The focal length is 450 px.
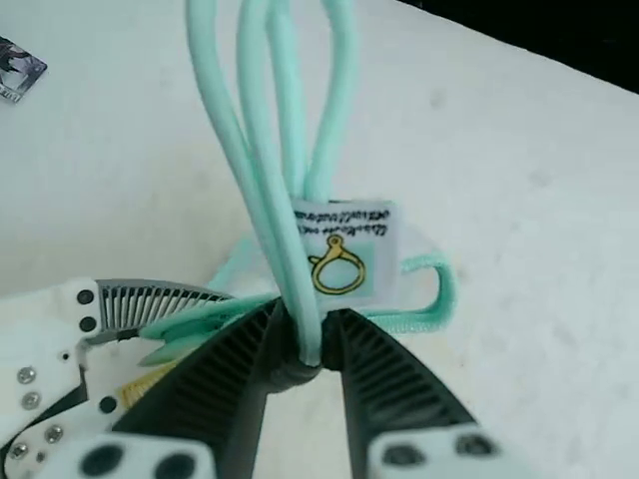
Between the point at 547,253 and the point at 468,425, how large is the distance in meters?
0.30

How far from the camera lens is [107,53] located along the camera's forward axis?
1.402ft

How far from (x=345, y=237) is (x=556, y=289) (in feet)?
0.89

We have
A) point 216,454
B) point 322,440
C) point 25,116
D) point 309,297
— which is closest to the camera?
point 216,454

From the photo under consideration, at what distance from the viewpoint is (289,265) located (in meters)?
0.12

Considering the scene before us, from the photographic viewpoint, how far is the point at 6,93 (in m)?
0.41

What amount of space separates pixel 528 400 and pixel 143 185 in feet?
1.10

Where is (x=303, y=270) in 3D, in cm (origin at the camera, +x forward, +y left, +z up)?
(12.4, 0.7, -0.9)

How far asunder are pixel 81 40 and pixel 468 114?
372mm

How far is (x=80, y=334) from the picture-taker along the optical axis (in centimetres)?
16.5

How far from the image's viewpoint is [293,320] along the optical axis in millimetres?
130

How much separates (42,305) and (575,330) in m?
0.33

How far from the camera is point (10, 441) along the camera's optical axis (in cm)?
14.2

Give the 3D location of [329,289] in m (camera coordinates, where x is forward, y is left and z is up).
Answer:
(0.130, 0.000, -0.015)

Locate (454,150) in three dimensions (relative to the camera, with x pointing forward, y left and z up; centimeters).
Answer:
(38.2, -10.7, 7.6)

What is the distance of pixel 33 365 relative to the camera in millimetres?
150

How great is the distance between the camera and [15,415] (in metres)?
0.14

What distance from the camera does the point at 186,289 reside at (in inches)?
7.78

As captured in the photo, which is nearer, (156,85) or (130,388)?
(130,388)

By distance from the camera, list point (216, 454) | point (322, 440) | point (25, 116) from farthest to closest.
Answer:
point (25, 116), point (322, 440), point (216, 454)

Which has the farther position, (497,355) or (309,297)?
(497,355)

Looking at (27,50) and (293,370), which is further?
(27,50)

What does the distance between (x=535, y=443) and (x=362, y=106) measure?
293 mm
